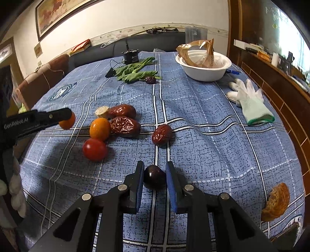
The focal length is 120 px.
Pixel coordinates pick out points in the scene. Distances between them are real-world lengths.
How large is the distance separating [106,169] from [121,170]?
0.020 metres

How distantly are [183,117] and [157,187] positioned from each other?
0.108m

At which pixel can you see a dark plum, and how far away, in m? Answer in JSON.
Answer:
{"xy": [154, 179], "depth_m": 0.109}

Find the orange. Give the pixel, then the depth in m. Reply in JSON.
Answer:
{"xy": [67, 122], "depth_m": 0.149}

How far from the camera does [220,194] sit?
65 millimetres

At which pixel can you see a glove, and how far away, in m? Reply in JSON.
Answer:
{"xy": [249, 100], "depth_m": 0.168}

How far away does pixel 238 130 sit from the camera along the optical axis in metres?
0.132

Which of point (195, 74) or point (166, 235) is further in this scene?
point (195, 74)

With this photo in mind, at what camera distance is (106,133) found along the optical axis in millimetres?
156

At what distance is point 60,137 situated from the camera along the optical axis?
185 millimetres

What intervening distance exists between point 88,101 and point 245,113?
0.326 m

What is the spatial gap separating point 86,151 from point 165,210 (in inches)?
4.48

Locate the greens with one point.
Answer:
[135,72]

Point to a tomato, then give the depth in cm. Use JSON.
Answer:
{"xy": [94, 149], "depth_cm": 13.2}

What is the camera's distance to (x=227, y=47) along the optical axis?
821 mm

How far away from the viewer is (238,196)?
92 millimetres

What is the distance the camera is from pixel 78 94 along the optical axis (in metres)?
0.291

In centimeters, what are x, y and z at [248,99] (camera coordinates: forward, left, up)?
(17.0, -18.6, 6.7)

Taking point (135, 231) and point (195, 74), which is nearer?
point (135, 231)

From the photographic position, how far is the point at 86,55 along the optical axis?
1077 mm

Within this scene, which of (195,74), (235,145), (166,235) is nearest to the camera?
(166,235)

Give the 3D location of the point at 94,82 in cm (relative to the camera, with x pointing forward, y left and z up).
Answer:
(33.0, 19.3, 16.7)

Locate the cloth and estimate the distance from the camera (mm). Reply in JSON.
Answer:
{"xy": [194, 116], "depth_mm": 183}
